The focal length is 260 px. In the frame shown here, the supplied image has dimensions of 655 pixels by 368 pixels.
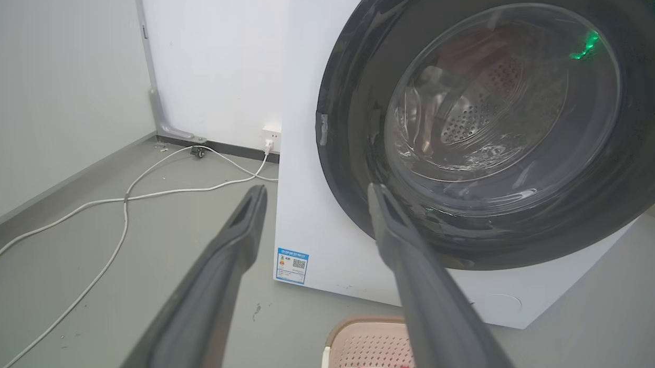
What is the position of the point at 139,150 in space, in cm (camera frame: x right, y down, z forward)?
(-84.3, -14.8, 112.2)

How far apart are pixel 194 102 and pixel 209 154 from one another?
9.30 inches

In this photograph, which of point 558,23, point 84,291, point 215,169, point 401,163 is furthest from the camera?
point 215,169

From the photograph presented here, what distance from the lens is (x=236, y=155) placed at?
3.900 feet

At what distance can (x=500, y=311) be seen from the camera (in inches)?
23.09

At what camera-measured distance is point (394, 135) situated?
406 millimetres

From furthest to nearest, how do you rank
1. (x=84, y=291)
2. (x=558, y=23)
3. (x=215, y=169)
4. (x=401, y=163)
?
(x=215, y=169), (x=84, y=291), (x=401, y=163), (x=558, y=23)

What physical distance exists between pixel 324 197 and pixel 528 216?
0.33m

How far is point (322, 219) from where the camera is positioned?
0.50 meters

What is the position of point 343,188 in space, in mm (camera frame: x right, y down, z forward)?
(26, 7, 417)

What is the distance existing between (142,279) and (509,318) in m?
0.89

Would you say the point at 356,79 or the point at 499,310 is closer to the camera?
the point at 356,79

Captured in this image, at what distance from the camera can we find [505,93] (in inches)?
14.66

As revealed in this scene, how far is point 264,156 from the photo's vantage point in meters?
1.14

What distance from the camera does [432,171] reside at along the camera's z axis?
1.458 feet

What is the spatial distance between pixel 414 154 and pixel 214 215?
26.97 inches

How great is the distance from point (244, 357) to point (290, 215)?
0.996 ft

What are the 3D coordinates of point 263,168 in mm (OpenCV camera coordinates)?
(-283, -70, 1129)

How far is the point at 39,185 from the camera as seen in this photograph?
700 mm

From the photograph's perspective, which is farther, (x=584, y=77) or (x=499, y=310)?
(x=499, y=310)

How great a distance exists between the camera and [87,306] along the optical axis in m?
0.56

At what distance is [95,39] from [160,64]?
248 mm

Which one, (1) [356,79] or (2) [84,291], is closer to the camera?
(1) [356,79]
